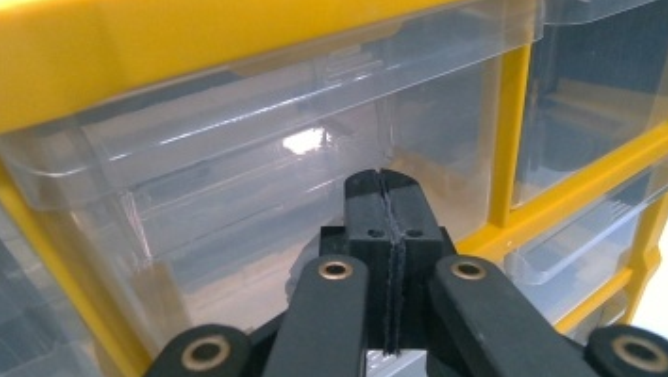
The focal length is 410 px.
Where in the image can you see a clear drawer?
[248, 189]

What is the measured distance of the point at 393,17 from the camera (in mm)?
86

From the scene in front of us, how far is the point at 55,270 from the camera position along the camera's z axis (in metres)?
0.075

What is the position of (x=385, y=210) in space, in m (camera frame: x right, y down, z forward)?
(0.012, 0.005, 0.094)

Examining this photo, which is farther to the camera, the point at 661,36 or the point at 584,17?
the point at 661,36

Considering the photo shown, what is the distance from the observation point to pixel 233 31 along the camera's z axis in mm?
66

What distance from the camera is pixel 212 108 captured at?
7.6cm

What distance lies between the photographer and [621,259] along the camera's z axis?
0.235 metres

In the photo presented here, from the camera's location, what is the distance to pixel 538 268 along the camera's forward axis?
15.5cm

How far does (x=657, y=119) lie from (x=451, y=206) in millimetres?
134

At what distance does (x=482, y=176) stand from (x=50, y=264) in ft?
0.360

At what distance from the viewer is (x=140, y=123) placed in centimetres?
7.0

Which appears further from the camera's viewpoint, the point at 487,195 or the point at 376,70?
the point at 487,195

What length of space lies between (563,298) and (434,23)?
7.12 inches

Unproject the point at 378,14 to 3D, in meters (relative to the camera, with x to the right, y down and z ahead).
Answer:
(0.009, -0.034, 0.079)

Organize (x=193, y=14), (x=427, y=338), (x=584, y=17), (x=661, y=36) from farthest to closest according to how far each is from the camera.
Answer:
(x=661, y=36) → (x=584, y=17) → (x=427, y=338) → (x=193, y=14)

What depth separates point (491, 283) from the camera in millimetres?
72

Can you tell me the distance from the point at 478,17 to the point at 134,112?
0.259 ft
